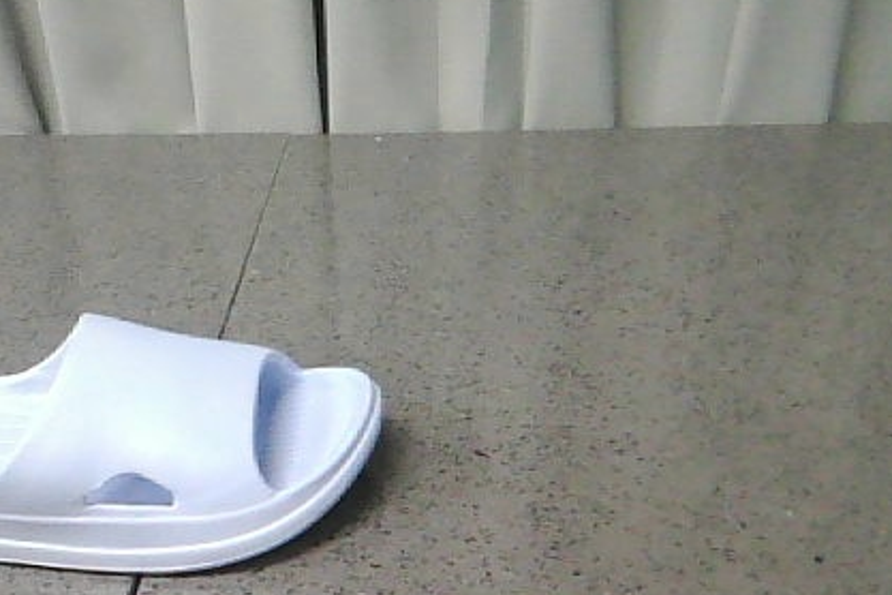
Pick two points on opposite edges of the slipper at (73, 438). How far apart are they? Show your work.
Real size ≈ 9.6 cm
Edges: (62, 565), (84, 316)
Size in pixels = √((84 − 62)² + (565 − 316)²) = 250 px
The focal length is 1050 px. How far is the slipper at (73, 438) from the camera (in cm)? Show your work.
Depth = focal length × real size / size in pixels = 1050 × 9.6 / 250 = 40.3 cm
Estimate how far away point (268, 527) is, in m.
0.372
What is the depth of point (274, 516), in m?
0.372
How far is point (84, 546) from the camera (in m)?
0.378
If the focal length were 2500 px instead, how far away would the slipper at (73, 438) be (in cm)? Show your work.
Depth = focal length × real size / size in pixels = 2500 × 9.6 / 250 = 96.0 cm
